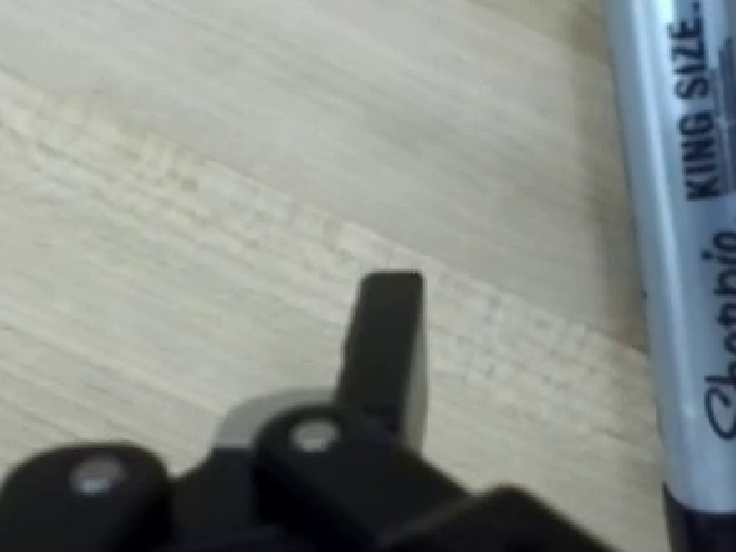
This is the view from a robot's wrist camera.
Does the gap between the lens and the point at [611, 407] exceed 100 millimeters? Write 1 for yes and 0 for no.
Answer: 1
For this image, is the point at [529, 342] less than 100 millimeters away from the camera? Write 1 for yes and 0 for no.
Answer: 0
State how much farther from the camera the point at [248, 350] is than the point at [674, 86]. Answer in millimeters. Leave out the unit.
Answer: 41
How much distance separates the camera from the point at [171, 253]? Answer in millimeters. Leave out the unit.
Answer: 211
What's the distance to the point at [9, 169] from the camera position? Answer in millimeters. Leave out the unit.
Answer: 209
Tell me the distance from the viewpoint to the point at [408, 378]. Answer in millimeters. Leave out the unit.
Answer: 132
